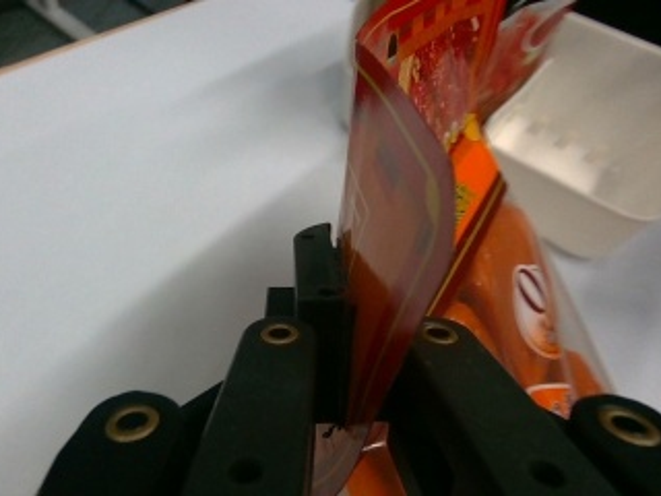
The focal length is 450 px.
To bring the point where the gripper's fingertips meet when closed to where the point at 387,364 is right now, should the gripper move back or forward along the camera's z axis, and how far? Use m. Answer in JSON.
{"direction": "back", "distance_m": 0.042}

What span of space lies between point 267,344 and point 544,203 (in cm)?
27.1

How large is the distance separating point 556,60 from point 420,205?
14.44 inches

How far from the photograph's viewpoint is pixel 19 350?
0.656ft

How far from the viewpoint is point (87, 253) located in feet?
0.79

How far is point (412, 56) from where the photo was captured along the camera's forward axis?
11.2 cm

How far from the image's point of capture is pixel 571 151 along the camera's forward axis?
38.9 cm

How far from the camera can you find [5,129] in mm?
285

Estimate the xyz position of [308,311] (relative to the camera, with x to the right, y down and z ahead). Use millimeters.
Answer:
(-4, 11, 80)

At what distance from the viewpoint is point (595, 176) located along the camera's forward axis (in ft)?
1.24

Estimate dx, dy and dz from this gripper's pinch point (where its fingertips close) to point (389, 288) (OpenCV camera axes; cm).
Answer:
(1.0, -0.1, -4.2)

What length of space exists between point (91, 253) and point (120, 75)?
0.18 m

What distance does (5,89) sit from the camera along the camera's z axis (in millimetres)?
309

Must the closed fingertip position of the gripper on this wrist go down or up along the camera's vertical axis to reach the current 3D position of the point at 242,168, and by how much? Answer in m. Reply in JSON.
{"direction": "up", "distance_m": 0.063}

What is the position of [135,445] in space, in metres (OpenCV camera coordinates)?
(-0.024, 0.024, 0.052)

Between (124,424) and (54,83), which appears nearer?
(124,424)

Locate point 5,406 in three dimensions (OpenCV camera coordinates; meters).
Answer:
(-0.143, 0.070, 0.184)

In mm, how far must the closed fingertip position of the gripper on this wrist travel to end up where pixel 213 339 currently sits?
132

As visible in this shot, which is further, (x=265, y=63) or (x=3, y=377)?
(x=265, y=63)

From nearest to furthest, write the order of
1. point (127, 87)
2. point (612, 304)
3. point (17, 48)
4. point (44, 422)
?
point (44, 422)
point (612, 304)
point (127, 87)
point (17, 48)

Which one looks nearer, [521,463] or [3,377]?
[521,463]

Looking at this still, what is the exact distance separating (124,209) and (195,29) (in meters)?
0.23

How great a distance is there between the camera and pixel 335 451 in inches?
3.35

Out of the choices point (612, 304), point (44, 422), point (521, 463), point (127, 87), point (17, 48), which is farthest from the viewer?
point (17, 48)

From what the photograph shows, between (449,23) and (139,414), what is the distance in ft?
0.39

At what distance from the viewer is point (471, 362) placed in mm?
70

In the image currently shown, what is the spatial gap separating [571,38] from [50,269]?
0.39 meters
